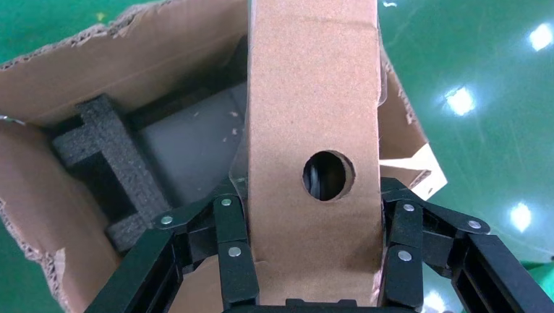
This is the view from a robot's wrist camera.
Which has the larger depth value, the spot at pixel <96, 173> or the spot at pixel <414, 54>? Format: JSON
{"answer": "spot at pixel <414, 54>"}
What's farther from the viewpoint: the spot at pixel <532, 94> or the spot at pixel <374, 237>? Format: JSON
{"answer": "spot at pixel <532, 94>"}
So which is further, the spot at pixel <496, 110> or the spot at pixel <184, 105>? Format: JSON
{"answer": "spot at pixel <496, 110>"}
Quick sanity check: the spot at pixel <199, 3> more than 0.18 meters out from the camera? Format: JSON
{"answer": true}
